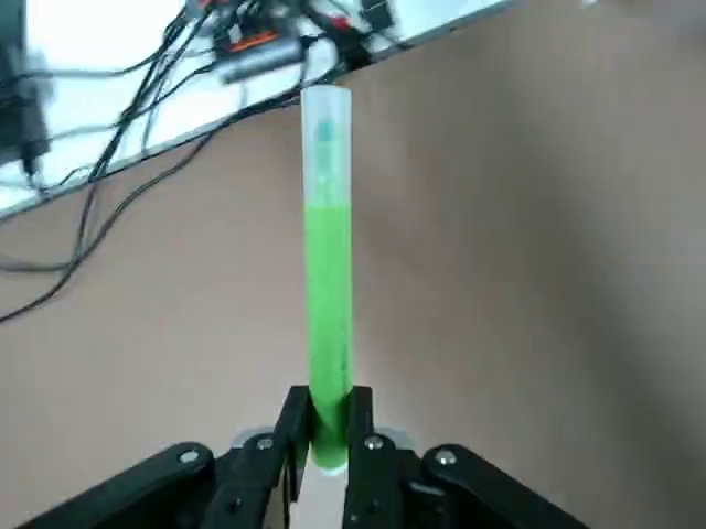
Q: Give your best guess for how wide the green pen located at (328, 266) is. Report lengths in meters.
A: Roughly 0.014 m.
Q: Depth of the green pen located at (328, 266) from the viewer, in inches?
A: 5.2 in, roughly.
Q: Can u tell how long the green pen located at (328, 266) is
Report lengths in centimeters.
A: 12.4 cm or so.
